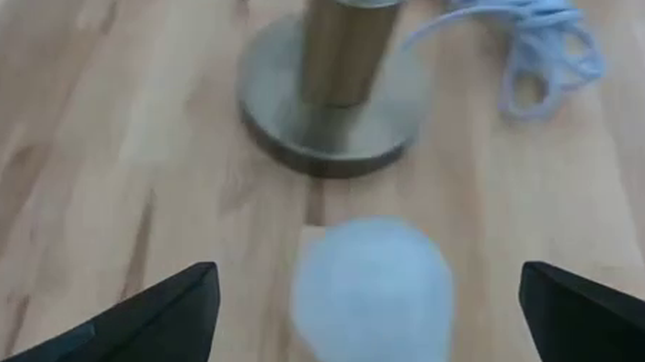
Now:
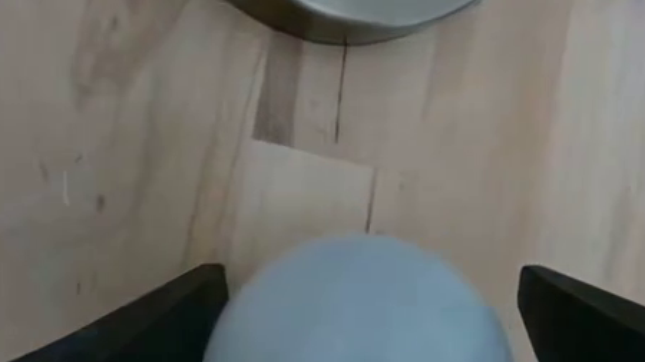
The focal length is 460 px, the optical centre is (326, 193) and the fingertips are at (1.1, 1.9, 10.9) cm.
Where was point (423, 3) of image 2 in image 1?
[379, 144]
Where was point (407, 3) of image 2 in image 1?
[373, 145]
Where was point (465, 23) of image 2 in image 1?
[410, 161]
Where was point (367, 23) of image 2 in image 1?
[353, 155]
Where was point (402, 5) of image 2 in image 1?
[370, 146]
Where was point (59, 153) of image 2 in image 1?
[210, 242]
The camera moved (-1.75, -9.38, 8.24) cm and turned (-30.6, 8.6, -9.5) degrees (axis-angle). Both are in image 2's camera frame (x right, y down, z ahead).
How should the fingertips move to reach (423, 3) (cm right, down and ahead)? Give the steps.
Match in image 1: (379, 144)
Lens distortion: small
Without the rotation = (379, 144) rotated by (30.6, -8.6, 9.5) degrees = (345, -140)
Disparity in y = -140 − 3 = -143 px
Pixels from centre = -140 − 193 = -333 px
Depth = (focal length × move down − pixels from centre × move ahead) ÷ disparity = (460 × (-9.38) − (-333) × 8.24) ÷ (-143) = (-4314.8 − (-2743.92)) ÷ (-143) = -1570.88 ÷ (-143) = 11.0 cm
Right of the camera = (x − centre x) × depth ÷ focal length = (423 − 326) × 11.0 ÷ 460 = 2.3 cm
Down from the camera = (y − centre y) × depth ÷ focal length = (3 − 193) × 11.0 ÷ 460 = -4.5 cm
From the fingertips = (right, down, depth) − fingertips = (2.3, -4.5, 11.0) − (1.1, 1.9, 10.9) = (1.2, -6.4, 0.1) cm
Between the fingers? no
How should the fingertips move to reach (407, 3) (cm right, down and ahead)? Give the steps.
Match in image 1: (373, 145)
Lens distortion: small
Without the rotation = (373, 145) rotated by (30.6, -8.6, 9.5) degrees = (338, -141)
Disparity in y = -141 − 3 = -144 px
Pixels from centre = -141 − 193 = -334 px
Depth = (focal length × move down − pixels from centre × move ahead) ÷ disparity = (460 × (-9.38) − (-334) × 8.24) ÷ (-144) = (-4314.8 − (-2752.16)) ÷ (-144) = -1562.64 ÷ (-144) = 10.9 cm
Right of the camera = (x − centre x) × depth ÷ focal length = (407 − 326) × 10.9 ÷ 460 = 1.9 cm
Down from the camera = (y − centre y) × depth ÷ focal length = (3 − 193) × 10.9 ÷ 460 = -4.5 cm
From the fingertips = (right, down, depth) − fingertips = (1.9, -4.5, 10.9) − (1.1, 1.9, 10.9) = (0.8, -6.4, 0.0) cm
Between the fingers? no
